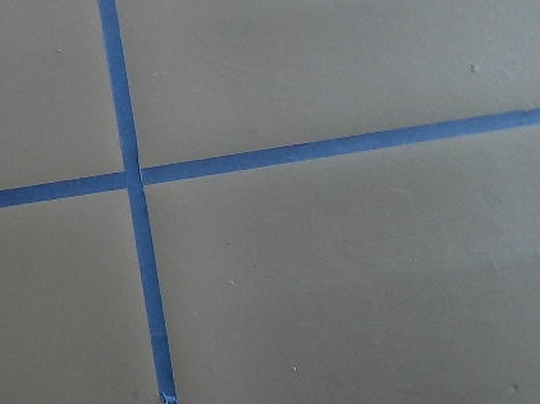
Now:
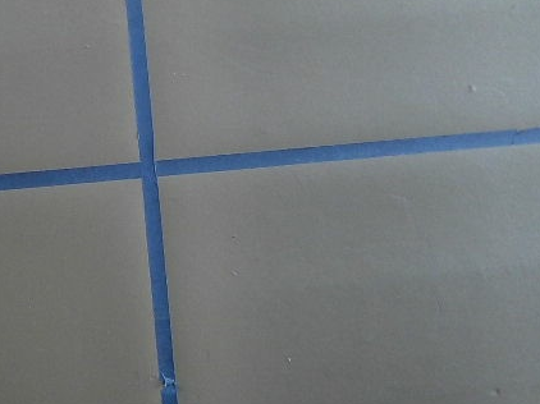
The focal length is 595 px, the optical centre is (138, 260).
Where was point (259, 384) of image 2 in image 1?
[264, 396]
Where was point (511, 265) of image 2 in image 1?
[524, 254]
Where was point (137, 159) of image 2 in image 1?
[121, 168]
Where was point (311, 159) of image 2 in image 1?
[306, 155]
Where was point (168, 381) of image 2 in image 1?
[169, 399]
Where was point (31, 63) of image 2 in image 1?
[1, 73]
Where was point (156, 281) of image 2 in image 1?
[150, 296]
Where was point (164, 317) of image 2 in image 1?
[160, 333]
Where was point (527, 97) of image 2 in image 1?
[534, 74]
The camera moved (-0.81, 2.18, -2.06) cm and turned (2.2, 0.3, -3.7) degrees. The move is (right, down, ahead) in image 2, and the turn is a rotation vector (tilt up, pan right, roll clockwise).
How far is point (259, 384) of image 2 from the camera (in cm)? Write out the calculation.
Match in image 1: (264, 396)
Lens distortion: small
With the camera's turn undone = (264, 396) rotated by (-2.2, -0.3, 3.7) degrees = (252, 428)
Disparity in y = 428 - 384 = 44 px
Pixels from centre = 428 - 260 = 168 px
Depth = (focal length * move down - pixels from centre * move ahead) / disparity = (595 * 2.18 - 168 * (-2.06)) / 44 = (1297.1 - (-346.08)) / 44 = 1643.18 / 44 = 37.3 cm
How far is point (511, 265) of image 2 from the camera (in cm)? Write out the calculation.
Match in image 1: (524, 254)
Lens distortion: small
With the camera's turn undone = (524, 254) rotated by (-2.2, -0.3, 3.7) degrees = (519, 302)
Disparity in y = 302 - 265 = 37 px
Pixels from centre = 302 - 260 = 42 px
Depth = (focal length * move down - pixels from centre * move ahead) / disparity = (595 * 2.18 - 42 * (-2.06)) / 37 = (1297.1 - (-86.52)) / 37 = 1383.62 / 37 = 37.4 cm
